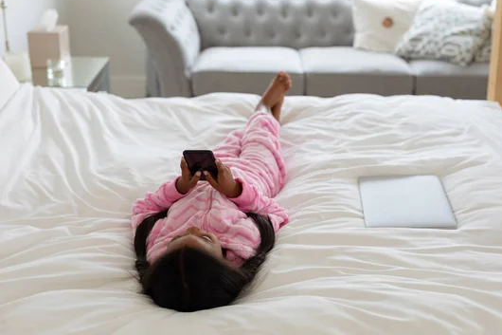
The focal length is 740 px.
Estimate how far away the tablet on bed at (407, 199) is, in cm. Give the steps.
Edges: (361, 202), (450, 202)
Physical size ≈ 23.8 cm
Apparent size = 450 − 361 = 89 px
Distance = focal length × physical size ÷ apparent size = 740 × 23.8 ÷ 89 = 197.9 cm
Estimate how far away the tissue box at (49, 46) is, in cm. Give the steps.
Edges: (44, 30), (44, 68)
Physical size ≈ 18.0 cm
Apparent size = 68 − 30 = 38 px
Distance = focal length × physical size ÷ apparent size = 740 × 18.0 ÷ 38 = 350.5 cm
